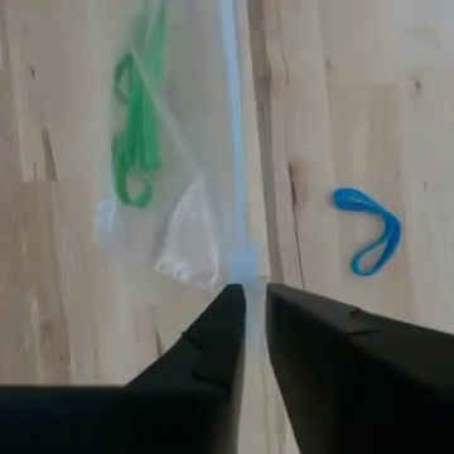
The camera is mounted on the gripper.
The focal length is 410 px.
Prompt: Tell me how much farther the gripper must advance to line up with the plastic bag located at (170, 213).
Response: 12.5cm

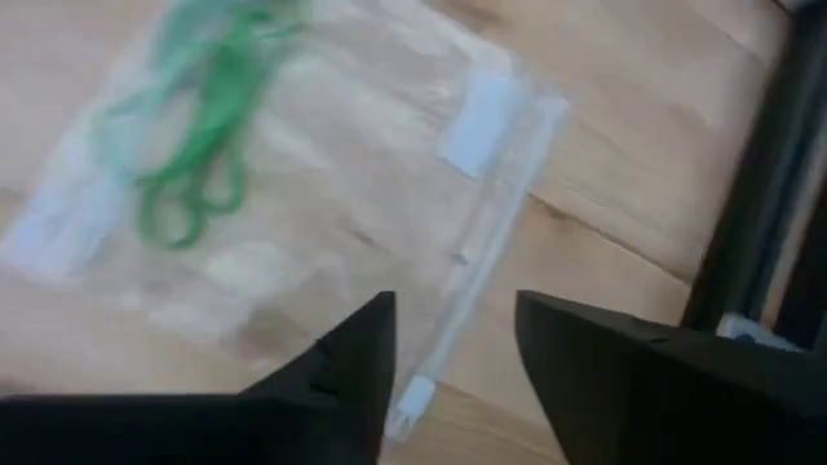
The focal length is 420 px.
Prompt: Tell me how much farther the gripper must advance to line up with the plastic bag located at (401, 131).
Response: 7.5cm

